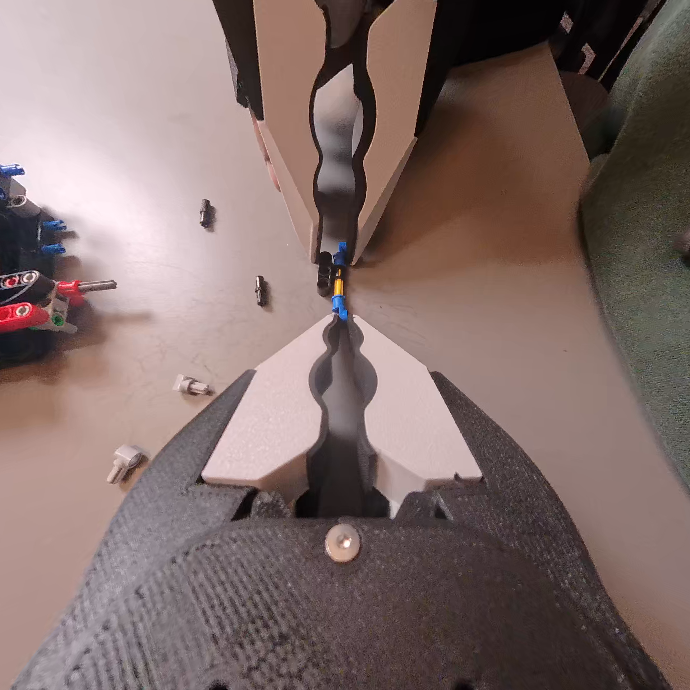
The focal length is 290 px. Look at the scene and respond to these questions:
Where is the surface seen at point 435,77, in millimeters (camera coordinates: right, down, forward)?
(37, -109, 118)

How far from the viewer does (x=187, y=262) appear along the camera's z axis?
163mm

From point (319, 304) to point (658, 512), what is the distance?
0.620 feet

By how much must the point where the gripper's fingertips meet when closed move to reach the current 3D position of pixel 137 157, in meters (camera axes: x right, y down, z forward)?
(-0.130, -0.103, 0.029)

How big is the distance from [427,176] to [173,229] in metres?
0.159

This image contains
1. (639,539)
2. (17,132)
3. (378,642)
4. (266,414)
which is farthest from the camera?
(17,132)

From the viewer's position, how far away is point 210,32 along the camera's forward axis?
0.710ft

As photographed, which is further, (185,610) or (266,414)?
(266,414)

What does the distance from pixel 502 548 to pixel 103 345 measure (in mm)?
183

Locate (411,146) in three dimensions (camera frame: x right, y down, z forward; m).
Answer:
(0.030, -0.089, 0.130)

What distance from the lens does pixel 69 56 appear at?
8.02 inches

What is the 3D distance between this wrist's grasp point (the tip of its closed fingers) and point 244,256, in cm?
6.9

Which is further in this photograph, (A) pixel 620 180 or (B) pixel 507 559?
(A) pixel 620 180

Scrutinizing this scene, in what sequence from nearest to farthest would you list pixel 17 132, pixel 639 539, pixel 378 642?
pixel 378 642 → pixel 639 539 → pixel 17 132

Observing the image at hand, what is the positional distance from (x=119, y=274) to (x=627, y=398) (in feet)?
0.911

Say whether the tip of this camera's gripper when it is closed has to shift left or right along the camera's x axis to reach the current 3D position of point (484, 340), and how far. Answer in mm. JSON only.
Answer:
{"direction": "right", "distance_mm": 75}

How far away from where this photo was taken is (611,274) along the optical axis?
0.149 m

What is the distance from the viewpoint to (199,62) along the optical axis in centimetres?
20.7

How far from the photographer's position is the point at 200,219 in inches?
6.56

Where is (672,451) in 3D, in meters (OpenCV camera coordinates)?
(0.154, 0.050, 0.136)

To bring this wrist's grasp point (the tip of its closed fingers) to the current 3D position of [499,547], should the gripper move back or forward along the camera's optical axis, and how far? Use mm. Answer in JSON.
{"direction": "back", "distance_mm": 103}

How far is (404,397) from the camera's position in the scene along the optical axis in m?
0.086

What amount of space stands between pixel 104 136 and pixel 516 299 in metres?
0.274

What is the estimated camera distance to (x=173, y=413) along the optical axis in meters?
0.140

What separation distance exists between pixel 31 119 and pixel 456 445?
0.309 meters

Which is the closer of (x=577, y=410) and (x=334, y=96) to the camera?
(x=577, y=410)

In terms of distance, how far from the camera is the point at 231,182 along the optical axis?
0.179 meters
